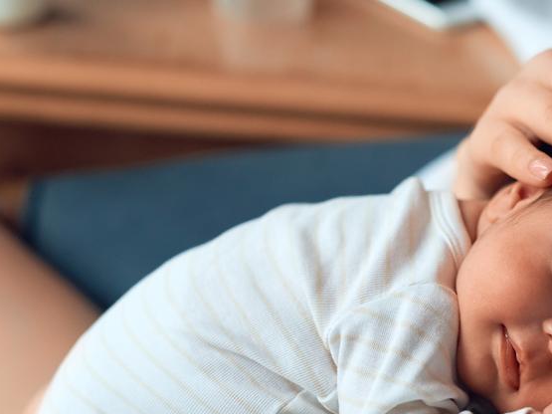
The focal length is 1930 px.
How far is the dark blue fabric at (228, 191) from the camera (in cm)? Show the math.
Endpoints: (26, 202), (457, 142)
Physical size ≈ 25.0 cm
Size in the image = √((457 − 26)² + (202 − 142)²) = 435 px
Distance from the camera = focal length × physical size / size in the image = 1930 × 25.0 / 435 = 110.9 cm
